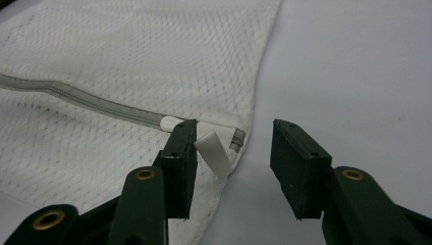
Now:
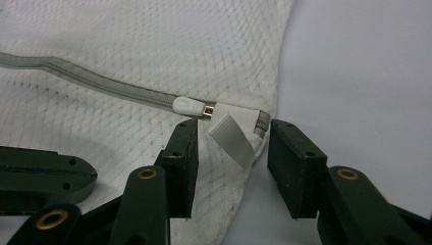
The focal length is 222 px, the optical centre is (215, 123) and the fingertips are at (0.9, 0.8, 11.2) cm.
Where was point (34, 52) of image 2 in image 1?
[37, 76]
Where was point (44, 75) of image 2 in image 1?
[46, 96]
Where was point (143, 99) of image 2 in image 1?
[134, 118]
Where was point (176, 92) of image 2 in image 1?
[164, 112]
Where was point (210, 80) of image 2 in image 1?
[194, 101]
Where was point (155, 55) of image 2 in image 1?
[146, 79]
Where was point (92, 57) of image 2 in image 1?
[90, 81]
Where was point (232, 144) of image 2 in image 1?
[212, 157]
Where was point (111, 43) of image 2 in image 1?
[107, 68]
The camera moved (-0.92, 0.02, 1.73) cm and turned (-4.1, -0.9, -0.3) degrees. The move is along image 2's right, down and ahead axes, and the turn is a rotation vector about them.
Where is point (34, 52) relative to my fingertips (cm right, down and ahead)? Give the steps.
In image 1: (37, 76)
Lens distortion: small
Without the rotation = (37, 76) rotated by (4.1, 0.9, 0.3) degrees = (40, 59)
Disparity in y = 59 − 52 = 7 px, too small to triangulate
Depth by eye ≈ 17.1 cm
Right of the camera ≈ -14.1 cm
Down from the camera ≈ -5.5 cm
Offset = (right, down, depth) − fingertips = (-14.1, -5.5, 17.1) − (0.9, 0.8, 11.2) = (-15.0, -6.3, 5.9) cm
Would closing now pinch that exact spot? no
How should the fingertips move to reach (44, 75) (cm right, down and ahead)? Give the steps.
In image 1: (46, 96)
Lens distortion: small
Without the rotation = (46, 96) rotated by (4.1, 0.9, 0.3) degrees = (50, 79)
Disparity in x = 50 − 44 = 6 px, too small to triangulate
Depth by eye ≈ 15.3 cm
Right of the camera = (x − centre x) × depth ÷ focal length = (44 − 215) × 15.3 ÷ 222 = -11.8 cm
Down from the camera = (y − centre y) × depth ÷ focal length = (75 − 123) × 15.3 ÷ 222 = -3.3 cm
Offset = (right, down, depth) − fingertips = (-11.8, -3.3, 15.3) − (0.9, 0.8, 11.2) = (-12.7, -4.1, 4.1) cm
Would closing now pinch that exact spot? no
